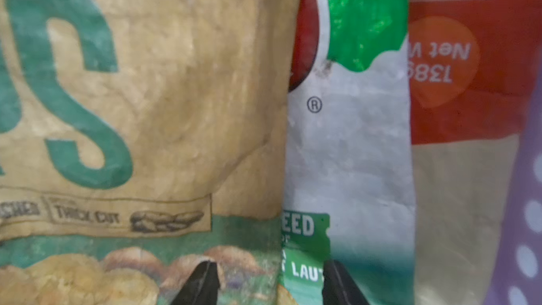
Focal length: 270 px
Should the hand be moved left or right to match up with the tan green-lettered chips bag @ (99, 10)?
left
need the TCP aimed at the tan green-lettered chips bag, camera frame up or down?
up
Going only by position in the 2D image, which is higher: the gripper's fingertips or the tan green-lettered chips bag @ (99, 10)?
the tan green-lettered chips bag @ (99, 10)
